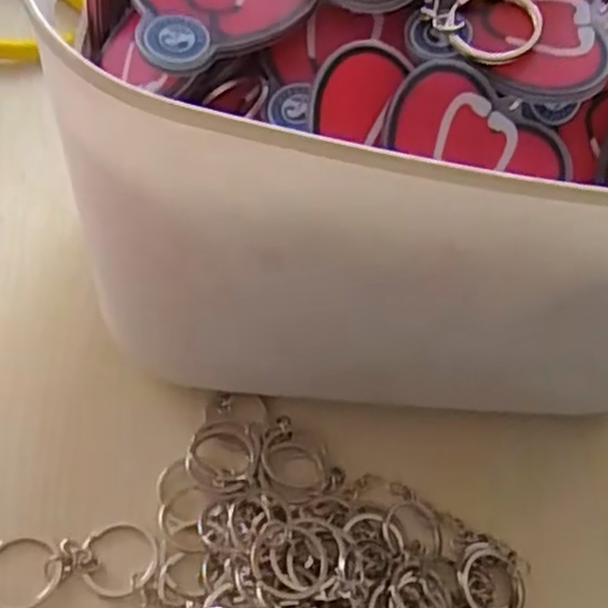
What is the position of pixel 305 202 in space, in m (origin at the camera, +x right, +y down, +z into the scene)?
(0.001, -0.023, 0.176)

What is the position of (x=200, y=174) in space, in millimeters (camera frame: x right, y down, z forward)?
(-23, -29, 174)

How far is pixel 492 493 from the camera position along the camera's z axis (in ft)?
0.924

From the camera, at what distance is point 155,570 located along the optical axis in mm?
254

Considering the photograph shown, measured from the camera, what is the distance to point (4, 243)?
322 millimetres

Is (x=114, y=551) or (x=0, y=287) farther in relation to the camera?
(x=0, y=287)

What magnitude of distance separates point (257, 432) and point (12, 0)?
0.268 m

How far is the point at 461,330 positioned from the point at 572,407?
94 mm

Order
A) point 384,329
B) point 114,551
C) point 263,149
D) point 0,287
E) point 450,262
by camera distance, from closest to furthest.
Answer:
1. point 263,149
2. point 450,262
3. point 384,329
4. point 114,551
5. point 0,287

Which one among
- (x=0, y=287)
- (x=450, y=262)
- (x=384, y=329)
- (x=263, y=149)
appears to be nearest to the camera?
(x=263, y=149)

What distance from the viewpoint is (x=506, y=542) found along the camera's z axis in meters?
0.275

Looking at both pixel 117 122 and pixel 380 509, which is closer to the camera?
pixel 117 122

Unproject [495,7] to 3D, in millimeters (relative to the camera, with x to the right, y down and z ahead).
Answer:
(51, -78, 201)

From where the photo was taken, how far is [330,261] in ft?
0.637

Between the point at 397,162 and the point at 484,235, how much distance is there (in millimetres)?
33

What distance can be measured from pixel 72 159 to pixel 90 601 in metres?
0.140

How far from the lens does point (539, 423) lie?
0.295 metres

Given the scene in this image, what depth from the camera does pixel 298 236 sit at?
187mm

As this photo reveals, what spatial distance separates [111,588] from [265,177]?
6.01 inches

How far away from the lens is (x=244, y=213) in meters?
0.183

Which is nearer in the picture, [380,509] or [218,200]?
[218,200]

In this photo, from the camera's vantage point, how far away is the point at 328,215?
179 mm

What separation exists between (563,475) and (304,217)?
0.551 ft
